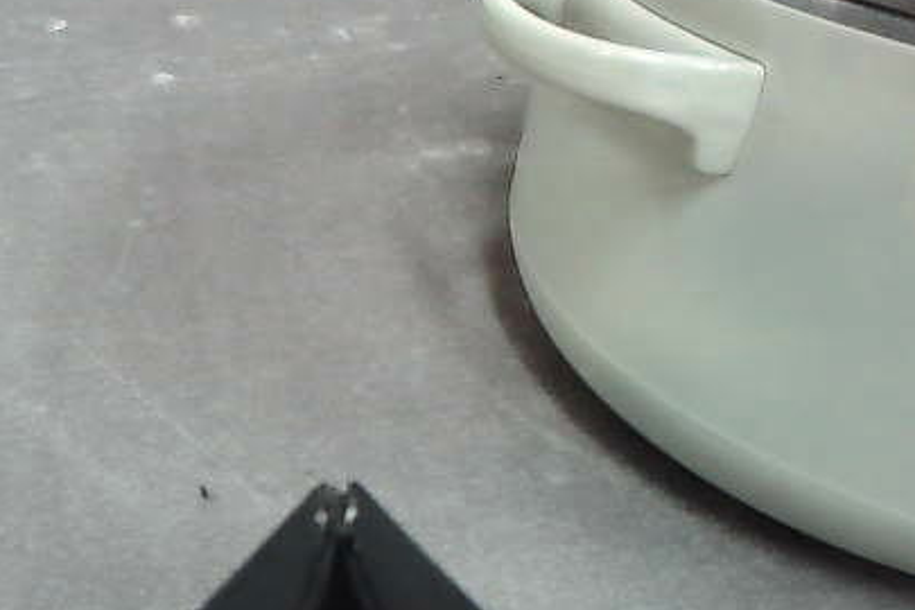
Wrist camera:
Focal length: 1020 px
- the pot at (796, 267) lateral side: right
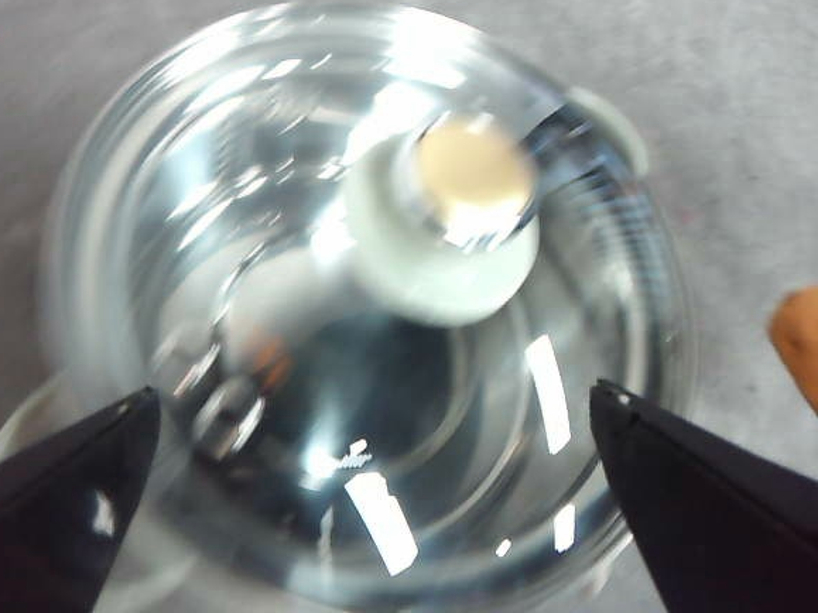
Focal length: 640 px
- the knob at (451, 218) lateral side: right
